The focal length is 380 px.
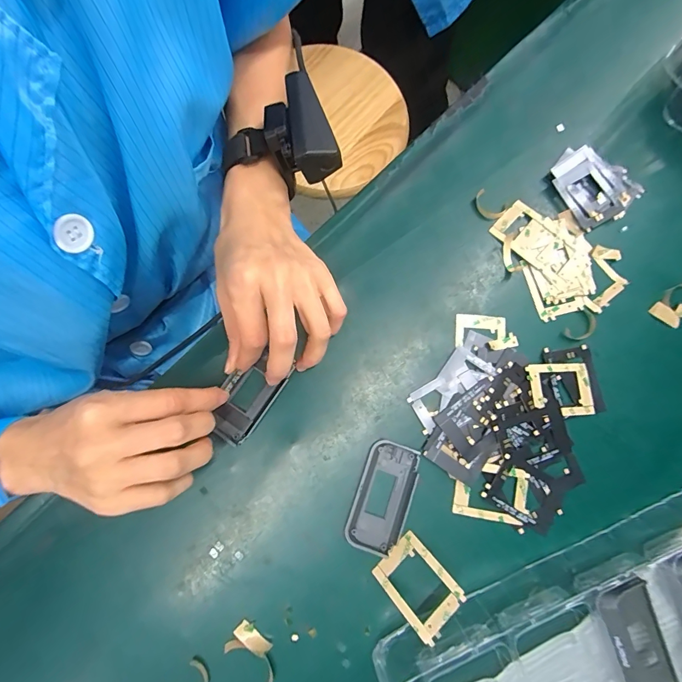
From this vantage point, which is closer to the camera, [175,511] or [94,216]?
[94,216]

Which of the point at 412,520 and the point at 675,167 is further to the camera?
the point at 675,167

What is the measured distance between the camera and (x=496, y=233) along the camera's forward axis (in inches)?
12.72

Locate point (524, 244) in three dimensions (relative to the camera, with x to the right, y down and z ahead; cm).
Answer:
(15.3, -8.0, 32.0)

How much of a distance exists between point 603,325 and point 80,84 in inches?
14.84

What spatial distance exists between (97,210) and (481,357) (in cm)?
27.1

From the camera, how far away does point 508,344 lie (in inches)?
12.06

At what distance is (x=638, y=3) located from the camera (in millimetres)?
385

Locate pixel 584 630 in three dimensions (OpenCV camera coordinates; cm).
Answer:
(16.6, 19.8, 26.2)

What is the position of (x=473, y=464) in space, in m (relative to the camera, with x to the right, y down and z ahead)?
(0.097, 0.091, 0.283)

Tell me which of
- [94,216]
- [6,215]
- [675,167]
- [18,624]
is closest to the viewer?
[6,215]

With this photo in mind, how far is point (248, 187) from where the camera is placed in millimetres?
279

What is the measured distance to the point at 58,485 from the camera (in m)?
0.236

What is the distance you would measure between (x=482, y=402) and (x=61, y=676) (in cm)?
34.8

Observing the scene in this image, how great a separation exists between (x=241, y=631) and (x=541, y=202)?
1.330ft

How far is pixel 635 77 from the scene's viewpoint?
0.364 m

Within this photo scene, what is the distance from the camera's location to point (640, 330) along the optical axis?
311 millimetres

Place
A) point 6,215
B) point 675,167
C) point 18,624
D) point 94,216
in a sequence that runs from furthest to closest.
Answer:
1. point 675,167
2. point 18,624
3. point 94,216
4. point 6,215

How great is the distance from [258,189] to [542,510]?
31.4 cm

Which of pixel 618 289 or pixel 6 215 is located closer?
pixel 6 215

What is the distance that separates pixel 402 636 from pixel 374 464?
4.38 inches

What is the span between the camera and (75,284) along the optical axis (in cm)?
21.7

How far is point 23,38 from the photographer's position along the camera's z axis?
15.1 cm
